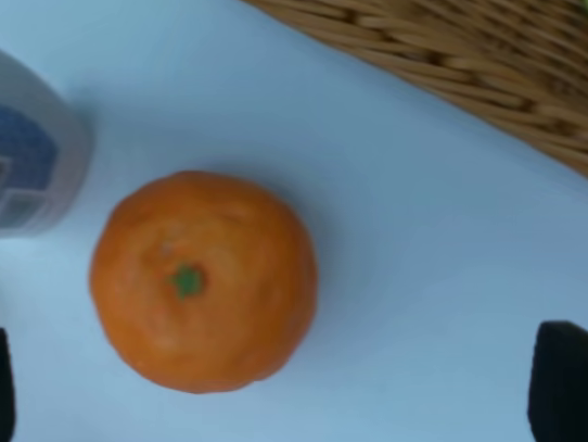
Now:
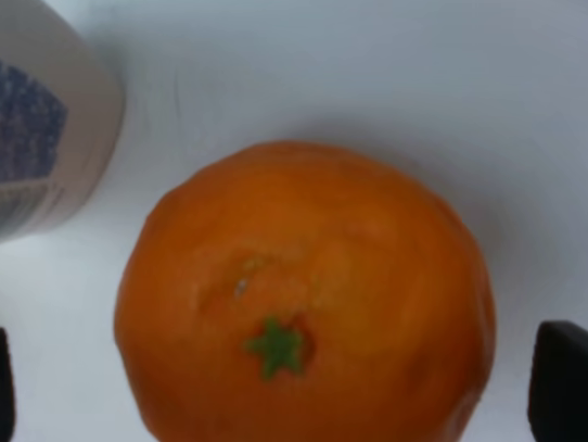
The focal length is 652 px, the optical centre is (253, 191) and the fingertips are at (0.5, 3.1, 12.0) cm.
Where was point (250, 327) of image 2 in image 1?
[171, 270]
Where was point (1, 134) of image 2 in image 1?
[24, 158]
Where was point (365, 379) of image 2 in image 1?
[235, 297]
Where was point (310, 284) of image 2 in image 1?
[205, 245]
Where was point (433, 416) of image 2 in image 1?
[275, 318]
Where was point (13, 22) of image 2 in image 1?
[33, 95]
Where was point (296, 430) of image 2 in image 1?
[197, 329]
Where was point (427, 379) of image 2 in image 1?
[271, 297]
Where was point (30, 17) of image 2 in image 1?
[41, 93]
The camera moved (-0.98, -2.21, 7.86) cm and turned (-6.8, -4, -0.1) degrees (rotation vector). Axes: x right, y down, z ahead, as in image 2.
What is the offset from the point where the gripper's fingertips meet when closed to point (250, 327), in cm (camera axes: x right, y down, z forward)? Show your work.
Match in image 1: (171, 270)
Lens distortion: small
With the camera's turn undone = (171, 270) rotated by (6.8, 4, 0.1) degrees = (217, 192)
Shift in y = 192 - 327 = -135 px
Pixels from centre = 192 - 191 = 1 px
Depth = (focal length * move down - pixels from centre * move ahead) / shift = (652 * (-2.21) - 1 * 7.86) / (-135) = (-1440.92 - 7.86) / (-135) = -1448.78 / (-135) = 10.7 cm
Right of the camera = (x - centre x) * depth / focal length = (250 - 253) * 10.7 / 652 = 0.0 cm
Down from the camera = (y - centre y) * depth / focal length = (327 - 191) * 10.7 / 652 = 2.2 cm
Offset = (right, down, depth) - fingertips = (0.0, 2.2, 10.7) - (0.5, 3.1, 12.0) = (-0.5, -0.9, -1.3) cm
Between the fingers? maybe
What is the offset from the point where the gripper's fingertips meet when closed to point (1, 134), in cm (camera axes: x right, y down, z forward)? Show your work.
Match in image 1: (24, 158)
Lens distortion: small
With the camera's turn undone = (24, 158) rotated by (6.8, 4, 0.1) degrees = (72, 81)
Shift in x = 72 - 1 = 71 px
Pixels from centre = 72 - 253 = -181 px
Depth = (focal length * move right - pixels from centre * move ahead) / shift = (652 * (-0.98) - (-181) * 7.86) / 71 = (-638.96 - (-1422.66)) / 71 = 783.7 / 71 = 11.0 cm
Right of the camera = (x - centre x) * depth / focal length = (1 - 253) * 11.0 / 652 = -4.3 cm
Down from the camera = (y - centre y) * depth / focal length = (134 - 191) * 11.0 / 652 = -1.0 cm
Offset = (right, down, depth) - fingertips = (-4.3, -1.0, 11.0) - (0.5, 3.1, 12.0) = (-4.8, -4.1, -1.0) cm
Between the fingers? no
